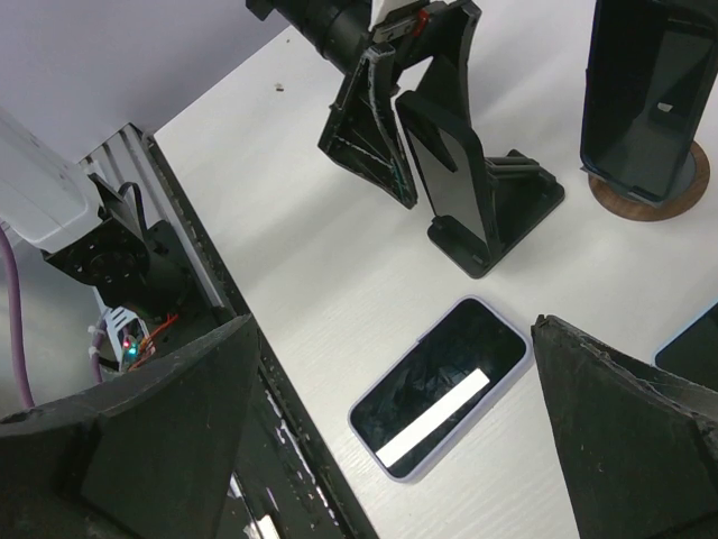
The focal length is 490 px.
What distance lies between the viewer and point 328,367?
43.4 centimetres

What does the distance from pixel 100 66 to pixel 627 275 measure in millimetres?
666

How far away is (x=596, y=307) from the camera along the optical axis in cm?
36.6

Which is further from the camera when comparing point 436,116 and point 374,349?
point 374,349

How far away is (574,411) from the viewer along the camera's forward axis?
11.1 cm

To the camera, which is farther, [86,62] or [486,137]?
[86,62]

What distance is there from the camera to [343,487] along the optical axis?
15.20 inches

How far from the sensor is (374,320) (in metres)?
0.44

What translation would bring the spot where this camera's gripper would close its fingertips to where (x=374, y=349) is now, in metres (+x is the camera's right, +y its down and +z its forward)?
(0.003, 0.053, 0.275)

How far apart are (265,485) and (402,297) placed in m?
0.20

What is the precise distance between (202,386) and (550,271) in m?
0.34

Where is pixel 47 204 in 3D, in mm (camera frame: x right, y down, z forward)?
(-229, -48, 378)

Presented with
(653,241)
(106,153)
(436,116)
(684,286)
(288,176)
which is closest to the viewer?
(436,116)

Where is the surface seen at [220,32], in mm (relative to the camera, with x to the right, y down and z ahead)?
(-191, -330, 690)

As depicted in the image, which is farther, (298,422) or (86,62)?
(86,62)

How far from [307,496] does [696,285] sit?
0.34m

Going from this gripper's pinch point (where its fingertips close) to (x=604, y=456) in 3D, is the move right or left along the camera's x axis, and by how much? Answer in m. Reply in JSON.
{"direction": "right", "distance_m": 0.039}

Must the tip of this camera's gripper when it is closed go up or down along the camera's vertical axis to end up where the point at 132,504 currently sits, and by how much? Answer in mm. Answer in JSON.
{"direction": "down", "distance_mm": 22}

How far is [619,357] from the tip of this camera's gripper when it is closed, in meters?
0.07

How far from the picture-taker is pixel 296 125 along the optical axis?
58.1 cm

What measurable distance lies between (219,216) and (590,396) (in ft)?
1.69

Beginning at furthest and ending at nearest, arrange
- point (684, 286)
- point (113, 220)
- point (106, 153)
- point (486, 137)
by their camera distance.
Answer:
point (106, 153), point (486, 137), point (113, 220), point (684, 286)

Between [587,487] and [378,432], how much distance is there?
0.29 meters

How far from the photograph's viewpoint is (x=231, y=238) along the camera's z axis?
0.54 metres

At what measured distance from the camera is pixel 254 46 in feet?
2.39

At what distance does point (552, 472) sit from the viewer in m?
0.33

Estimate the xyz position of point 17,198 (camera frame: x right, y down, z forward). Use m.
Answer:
(-0.242, -0.051, 0.364)
